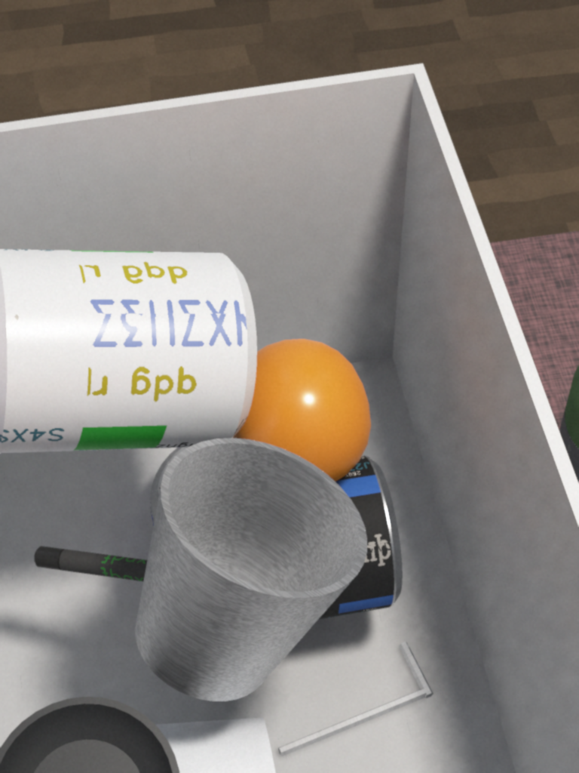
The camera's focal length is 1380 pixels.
Query: Which of the two, the cup at pixel column 255, row 540 or the hex key at pixel column 369, row 713, is further from the camera?
Result: hex key
Query: At what distance from the camera does the spot at pixel column 455, row 617 appear in cm? Just the number.
Result: 71.5
Query: Compute the depth of the spot at pixel column 77, row 325 in camera coordinates. Measure in cm. Just the number.
Result: 55.0
Query: Does the spot at pixel column 363, row 500 fall at a range of less than 110 cm from the camera? Write 1 for yes and 0 for no.
Result: 1
